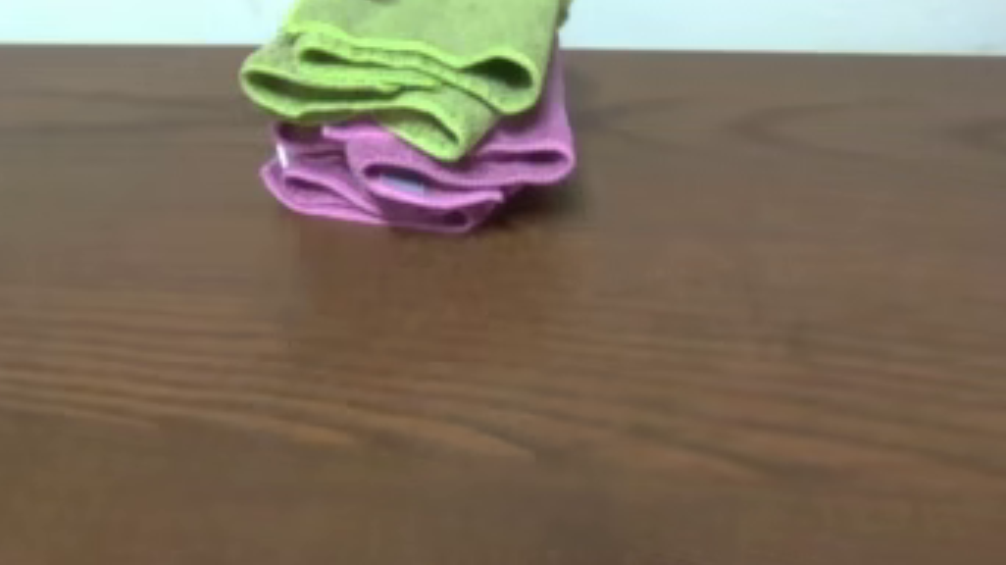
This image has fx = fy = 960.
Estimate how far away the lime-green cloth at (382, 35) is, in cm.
41.5
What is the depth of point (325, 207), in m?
0.446
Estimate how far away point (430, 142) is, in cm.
39.0
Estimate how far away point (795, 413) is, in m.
0.336
